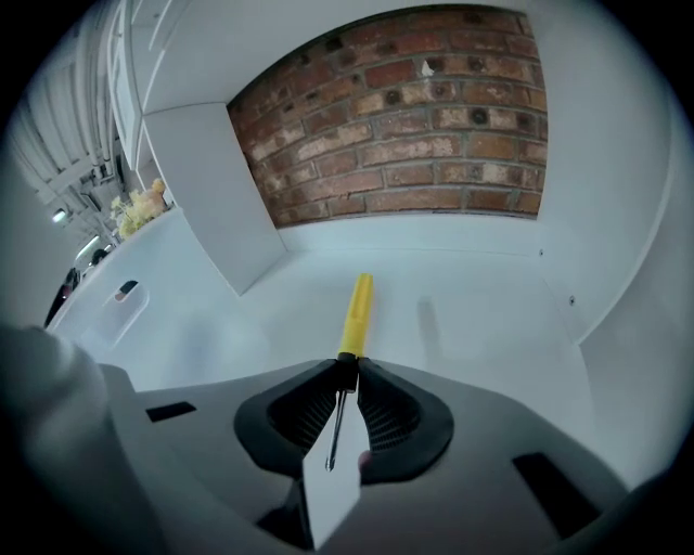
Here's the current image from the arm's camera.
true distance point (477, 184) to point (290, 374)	46.5 cm.
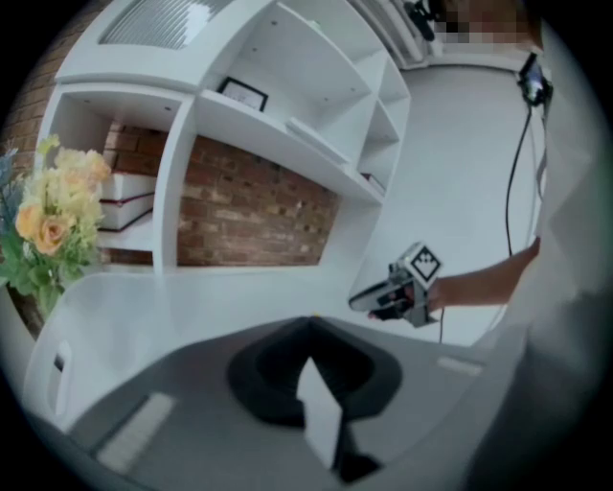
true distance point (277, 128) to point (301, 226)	53.7 cm.
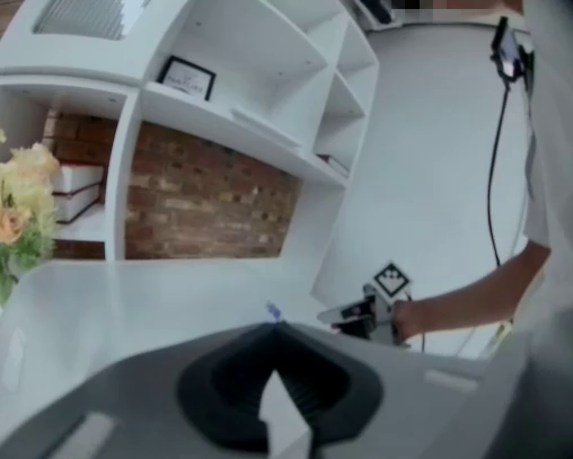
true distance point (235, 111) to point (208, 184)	37.1 cm.
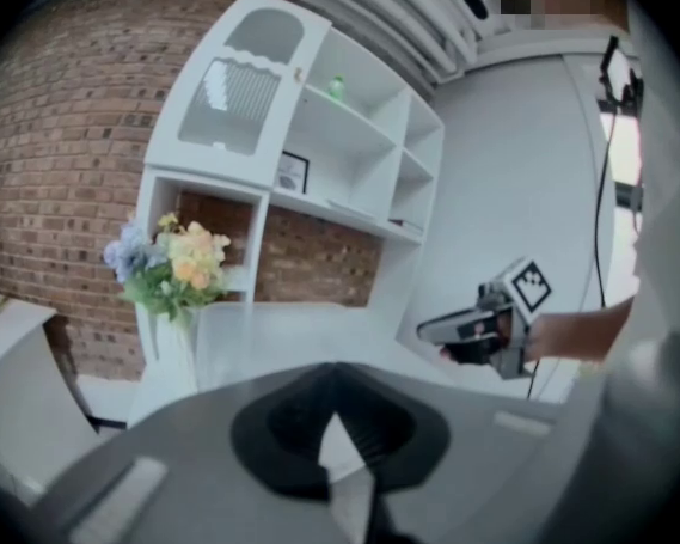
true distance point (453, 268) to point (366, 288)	53.6 cm.
